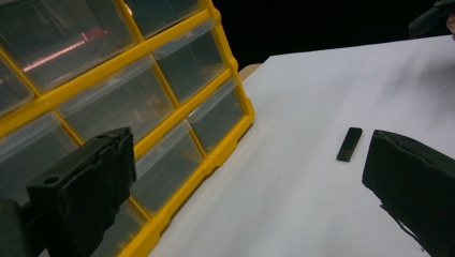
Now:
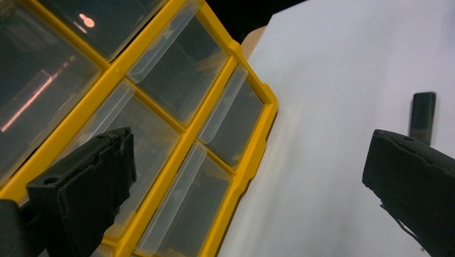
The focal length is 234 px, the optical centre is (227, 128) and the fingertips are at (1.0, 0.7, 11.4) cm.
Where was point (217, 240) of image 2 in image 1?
[178, 202]
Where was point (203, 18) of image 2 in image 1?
[215, 34]
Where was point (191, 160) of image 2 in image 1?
[177, 131]
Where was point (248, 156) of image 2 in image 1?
[220, 148]
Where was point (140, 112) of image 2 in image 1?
[151, 81]
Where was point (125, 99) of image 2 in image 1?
[145, 67]
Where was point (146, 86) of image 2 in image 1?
[162, 64]
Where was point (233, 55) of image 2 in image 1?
[230, 68]
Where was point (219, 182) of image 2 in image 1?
[191, 162]
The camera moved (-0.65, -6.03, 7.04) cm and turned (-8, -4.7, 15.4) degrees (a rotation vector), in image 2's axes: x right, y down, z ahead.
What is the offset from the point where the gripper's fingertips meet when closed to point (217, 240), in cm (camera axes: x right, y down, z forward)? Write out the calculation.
Same point in image 1: (178, 202)
Lens distortion: small
Corrected for the turn = (178, 202) rotated by (8, 4.7, -15.4) degrees = (215, 174)
Disparity in y = 174 - 240 = -66 px
Pixels from centre = 174 - 128 = 46 px
Depth = (focal length · move down - pixels from centre · move ahead) / disparity = (234 · (-6.03) - 46 · 7.04) / (-66) = (-1411.02 - 323.84) / (-66) = -1734.86 / (-66) = 26.3 cm
Right of the camera = (x - centre x) · depth / focal length = (217 - 227) · 26.3 / 234 = -1.1 cm
Down from the camera = (y - centre y) · depth / focal length = (240 - 128) · 26.3 / 234 = 12.6 cm
From the fingertips = (right, down, depth) - fingertips = (-1.1, 12.6, 26.3) - (1.0, 0.7, 11.4) = (-2.1, 11.9, 14.9) cm
Between the fingers? no
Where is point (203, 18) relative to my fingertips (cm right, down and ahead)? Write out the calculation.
Same point in image 1: (215, 34)
Lens distortion: small
Corrected for the turn = (215, 34) rotated by (8, 4.7, -15.4) degrees = (203, -1)
Disparity in y = -1 - 18 = -19 px
Pixels from centre = -1 - 128 = -129 px
Depth = (focal length · move down - pixels from centre · move ahead) / disparity = (234 · (-6.03) - (-129) · 7.04) / (-19) = (-1411.02 - (-908.16)) / (-19) = -502.86 / (-19) = 26.5 cm
Right of the camera ≈ -2.8 cm
Down from the camera ≈ -12.6 cm
From the fingertips = (right, down, depth) - fingertips = (-2.8, -12.6, 26.5) - (1.0, 0.7, 11.4) = (-3.8, -13.3, 15.1) cm
Between the fingers? no
